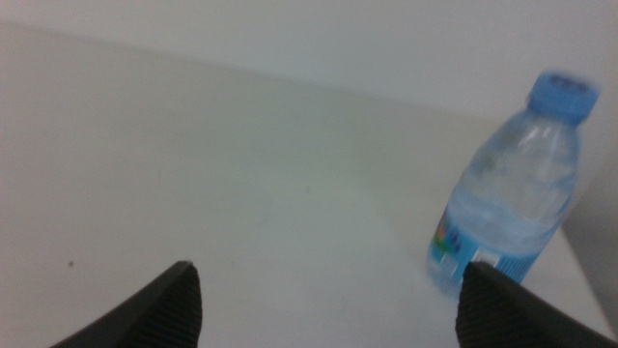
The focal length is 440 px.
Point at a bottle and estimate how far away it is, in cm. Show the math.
Pixel: (503, 216)
Edges: (448, 295), (587, 82)
Size in pixels = sqrt((587 - 448)^2 + (295 - 82)^2) = 254 px
Physical size ≈ 15.4 cm
Depth = focal length * physical size / size in pixels = 440 * 15.4 / 254 = 26.7 cm
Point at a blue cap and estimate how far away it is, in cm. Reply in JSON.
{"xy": [563, 95], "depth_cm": 21.4}
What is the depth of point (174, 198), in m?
0.344
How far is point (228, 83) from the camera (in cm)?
52.2
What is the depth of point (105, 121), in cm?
41.7
